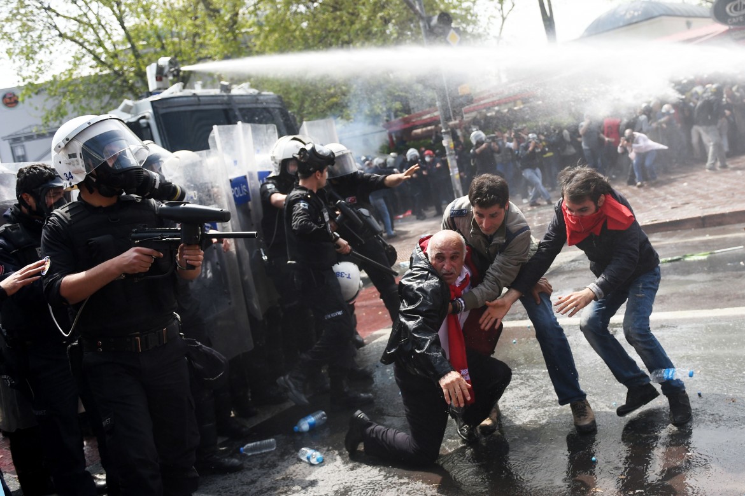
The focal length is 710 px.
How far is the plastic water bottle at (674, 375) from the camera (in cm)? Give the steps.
Opposite edges: (650, 378), (694, 371)
True size ≈ 24.0 cm
Apparent size = √((694 − 650)² + (378 − 371)²) = 45 px
Distance = focal length × true size / apparent size = 710 × 24.0 / 45 = 378.7 cm
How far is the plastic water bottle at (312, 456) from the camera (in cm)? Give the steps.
Opposite edges: (298, 451), (323, 462)
True size ≈ 16.5 cm
Apparent size = √((323 − 298)² + (462 − 451)²) = 27 px
Distance = focal length × true size / apparent size = 710 × 16.5 / 27 = 433.9 cm
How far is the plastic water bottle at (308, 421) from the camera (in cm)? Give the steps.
Opposite edges: (293, 430), (326, 414)
True size ≈ 25.0 cm
Apparent size = √((326 − 293)² + (430 − 414)²) = 37 px
Distance = focal length × true size / apparent size = 710 × 25.0 / 37 = 479.7 cm
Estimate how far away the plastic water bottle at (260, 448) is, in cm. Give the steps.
Opposite edges: (239, 451), (276, 443)
True size ≈ 24.7 cm
Apparent size = √((276 − 239)² + (451 − 443)²) = 38 px
Distance = focal length × true size / apparent size = 710 × 24.7 / 38 = 461.5 cm
